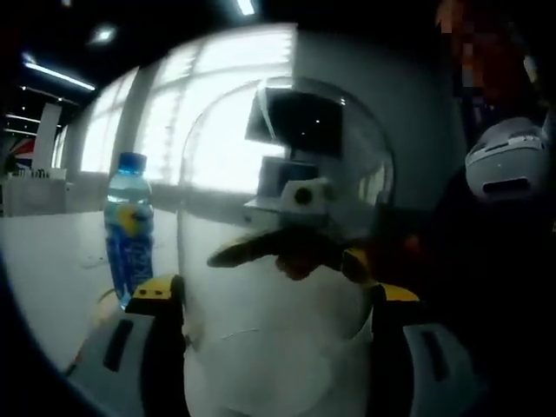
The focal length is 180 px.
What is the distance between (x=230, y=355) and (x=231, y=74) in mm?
1942

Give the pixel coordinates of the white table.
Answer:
(52, 269)

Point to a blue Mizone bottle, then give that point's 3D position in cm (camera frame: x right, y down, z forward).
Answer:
(129,233), at (-16.6, 3.3, 14.5)

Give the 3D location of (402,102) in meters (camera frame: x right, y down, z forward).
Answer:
(0.943, -0.781, 1.063)

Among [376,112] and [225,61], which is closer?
[376,112]

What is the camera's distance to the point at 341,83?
47.43 inches

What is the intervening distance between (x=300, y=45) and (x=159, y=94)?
5.606 feet

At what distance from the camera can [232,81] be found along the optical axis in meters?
1.41

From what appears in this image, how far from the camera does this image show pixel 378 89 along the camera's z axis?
112.1cm

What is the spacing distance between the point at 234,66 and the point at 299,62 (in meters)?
0.65

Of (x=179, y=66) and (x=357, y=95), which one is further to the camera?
(x=179, y=66)

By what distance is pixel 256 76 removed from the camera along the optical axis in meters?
1.36

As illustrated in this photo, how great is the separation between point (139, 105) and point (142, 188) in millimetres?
2638

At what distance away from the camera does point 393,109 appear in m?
1.09

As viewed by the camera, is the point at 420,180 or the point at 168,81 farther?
the point at 168,81

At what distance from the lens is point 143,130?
1593 millimetres

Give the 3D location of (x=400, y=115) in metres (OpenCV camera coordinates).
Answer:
(0.898, -0.662, 1.072)

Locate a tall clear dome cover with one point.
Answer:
(280, 165)

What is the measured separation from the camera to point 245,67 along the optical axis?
4.559 ft

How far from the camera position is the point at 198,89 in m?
1.48
